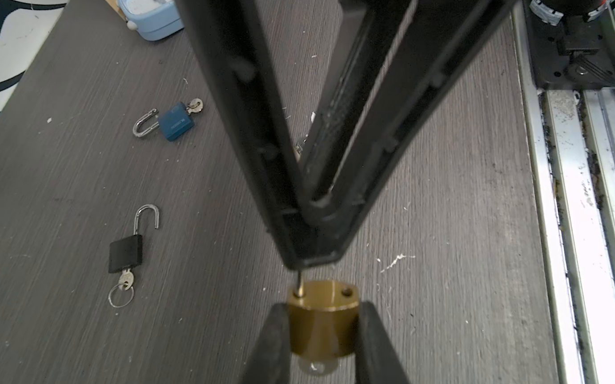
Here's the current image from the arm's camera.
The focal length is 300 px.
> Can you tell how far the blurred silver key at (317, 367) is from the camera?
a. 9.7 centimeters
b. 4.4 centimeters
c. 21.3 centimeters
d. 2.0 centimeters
a.
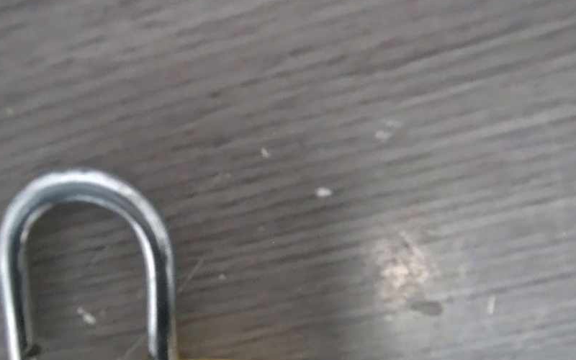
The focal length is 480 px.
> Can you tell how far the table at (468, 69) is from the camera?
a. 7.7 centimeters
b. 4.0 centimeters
a.
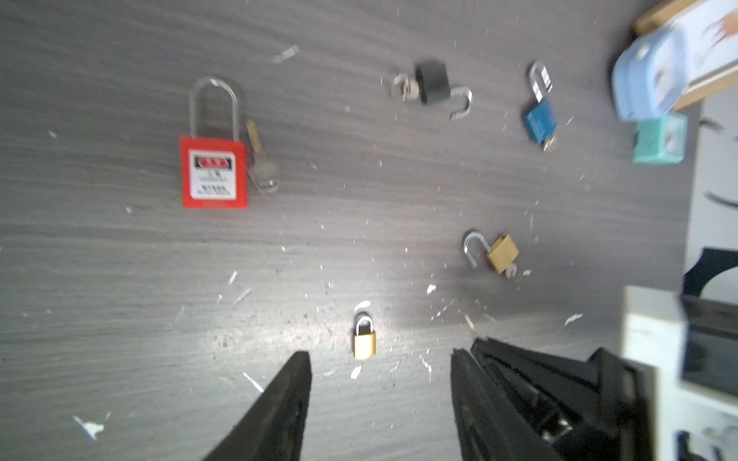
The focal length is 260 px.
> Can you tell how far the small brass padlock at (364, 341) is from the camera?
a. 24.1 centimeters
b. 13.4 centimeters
a.
